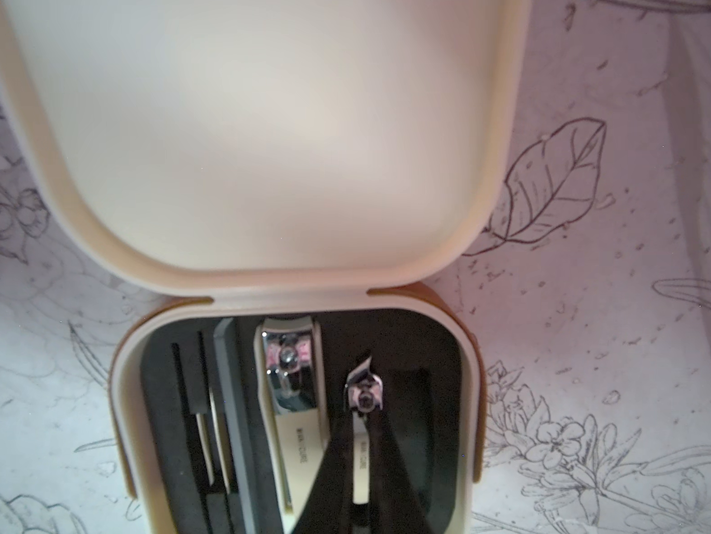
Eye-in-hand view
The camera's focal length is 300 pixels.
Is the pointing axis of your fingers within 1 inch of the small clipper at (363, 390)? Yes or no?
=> yes
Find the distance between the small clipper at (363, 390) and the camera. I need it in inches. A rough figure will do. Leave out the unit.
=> 4
